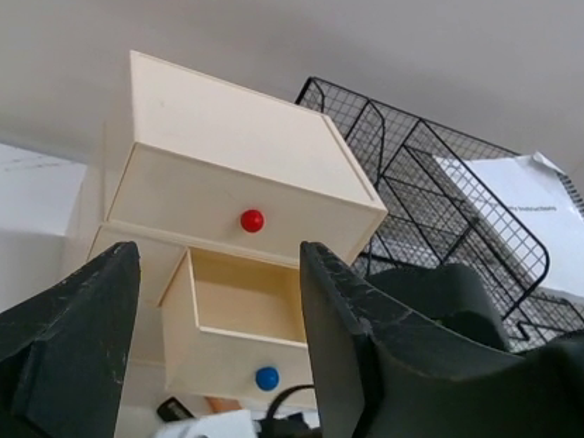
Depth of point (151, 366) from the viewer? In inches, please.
21.2in.
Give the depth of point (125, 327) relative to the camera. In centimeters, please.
13.2cm.
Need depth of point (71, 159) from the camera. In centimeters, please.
74.0cm.
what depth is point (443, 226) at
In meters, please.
0.982m.
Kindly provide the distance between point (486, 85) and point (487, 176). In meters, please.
0.199m.
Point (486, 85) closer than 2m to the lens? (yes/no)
Yes.
